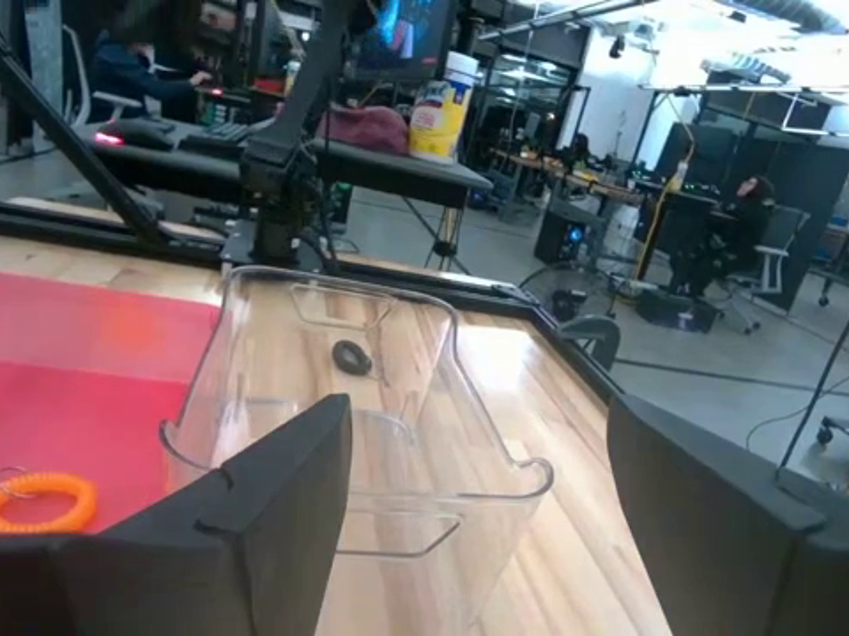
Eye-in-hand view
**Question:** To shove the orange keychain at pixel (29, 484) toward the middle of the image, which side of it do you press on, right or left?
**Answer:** left

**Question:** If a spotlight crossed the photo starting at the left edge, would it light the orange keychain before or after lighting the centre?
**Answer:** before

